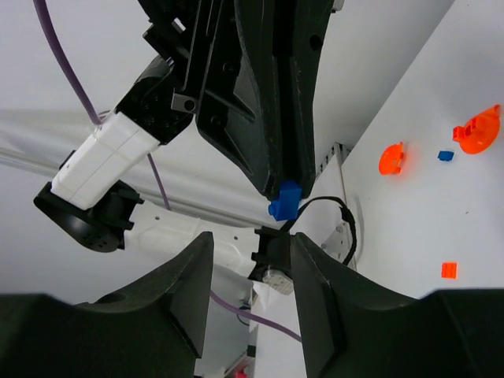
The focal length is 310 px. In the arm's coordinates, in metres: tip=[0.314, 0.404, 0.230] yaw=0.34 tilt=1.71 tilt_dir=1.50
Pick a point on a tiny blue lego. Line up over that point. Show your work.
Tiny blue lego: at (284, 206)
Going straight down, the gripper lands: right of the image
Error right in the image: about 0.025 m (as if seen from straight overhead; perspective puts the point's pixel left of the landing spot)
Error up in the image: about -0.009 m
Image right, in the arm's axes = (cos(yaw), sin(yaw)) = (cos(0.34), sin(0.34)) = (0.943, 0.333)
Image up, in the arm's axes = (-sin(yaw), cos(yaw)) = (-0.333, 0.943)
Move = error right * image right + error up * image up = 0.025 * (0.943, 0.333) + (-0.009) * (-0.333, 0.943) = (0.027, 0.000) m
Target = tip + move = (0.314, 0.404) + (0.027, 0.000) = (0.341, 0.404) m
Length of the move = sqrt(0.027^2 + 0.000^2) = 0.027 m
Lined up to begin with (within 0.02 m)? 0.027 >= 0.02, so no
